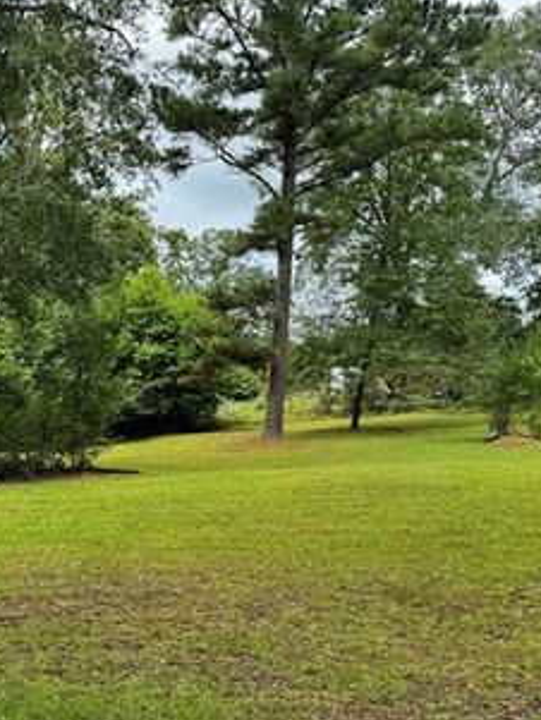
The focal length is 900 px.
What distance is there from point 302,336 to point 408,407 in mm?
5842

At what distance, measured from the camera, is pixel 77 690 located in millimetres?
2942

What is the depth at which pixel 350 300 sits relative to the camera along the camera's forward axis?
19.0m

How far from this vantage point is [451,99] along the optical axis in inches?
821

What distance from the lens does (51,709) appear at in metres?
2.74

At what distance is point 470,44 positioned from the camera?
1767cm

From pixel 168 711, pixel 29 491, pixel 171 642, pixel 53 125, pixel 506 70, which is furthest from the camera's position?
pixel 506 70

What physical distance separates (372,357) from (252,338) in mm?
2486

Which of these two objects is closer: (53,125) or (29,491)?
(29,491)

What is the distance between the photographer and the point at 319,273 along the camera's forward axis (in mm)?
19797

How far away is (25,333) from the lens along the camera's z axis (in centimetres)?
1533

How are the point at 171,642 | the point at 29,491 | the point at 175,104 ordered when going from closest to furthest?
the point at 171,642
the point at 29,491
the point at 175,104

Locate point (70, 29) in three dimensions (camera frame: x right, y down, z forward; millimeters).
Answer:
(-2472, -3967, 11659)

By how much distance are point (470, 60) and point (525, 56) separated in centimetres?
1141

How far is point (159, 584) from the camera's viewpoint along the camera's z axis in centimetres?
453

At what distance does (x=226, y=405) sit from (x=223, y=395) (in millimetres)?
919

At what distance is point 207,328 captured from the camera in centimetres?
1844

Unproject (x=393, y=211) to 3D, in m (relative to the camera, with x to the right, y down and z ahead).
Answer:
(2.46, -2.90, 19.10)

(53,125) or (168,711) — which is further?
(53,125)

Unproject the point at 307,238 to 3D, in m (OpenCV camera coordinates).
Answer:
(0.73, -2.41, 19.10)

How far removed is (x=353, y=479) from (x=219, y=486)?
1383mm

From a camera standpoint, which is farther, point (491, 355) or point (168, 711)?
point (491, 355)

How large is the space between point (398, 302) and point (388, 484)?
34.7ft
